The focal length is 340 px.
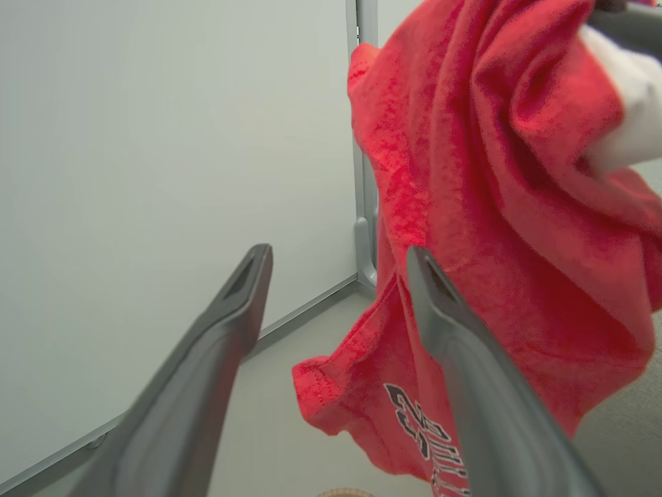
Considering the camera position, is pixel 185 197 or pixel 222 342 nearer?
pixel 222 342

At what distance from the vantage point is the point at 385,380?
0.543 feet

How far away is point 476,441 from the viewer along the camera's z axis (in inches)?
2.50

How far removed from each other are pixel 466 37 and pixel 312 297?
2.502 ft

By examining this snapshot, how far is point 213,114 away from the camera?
0.523m

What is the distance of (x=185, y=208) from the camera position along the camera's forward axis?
54.6 centimetres

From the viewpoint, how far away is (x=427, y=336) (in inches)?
3.48

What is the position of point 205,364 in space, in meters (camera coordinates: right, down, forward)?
(-0.025, 0.023, 0.067)

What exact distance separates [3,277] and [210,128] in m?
0.347

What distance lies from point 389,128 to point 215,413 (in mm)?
109

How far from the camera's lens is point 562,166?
0.275 feet

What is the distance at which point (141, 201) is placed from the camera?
1.631ft

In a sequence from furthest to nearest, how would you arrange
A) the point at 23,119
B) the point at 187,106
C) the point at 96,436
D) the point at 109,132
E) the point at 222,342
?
the point at 96,436 > the point at 187,106 > the point at 109,132 > the point at 23,119 > the point at 222,342

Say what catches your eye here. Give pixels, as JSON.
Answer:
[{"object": "cloth", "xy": [508, 207]}]

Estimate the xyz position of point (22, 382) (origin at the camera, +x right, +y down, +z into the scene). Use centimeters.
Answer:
(-45.2, 19.7, 47.2)

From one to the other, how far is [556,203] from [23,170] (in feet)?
1.769

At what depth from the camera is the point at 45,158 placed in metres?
0.402

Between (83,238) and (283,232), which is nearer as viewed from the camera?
(83,238)
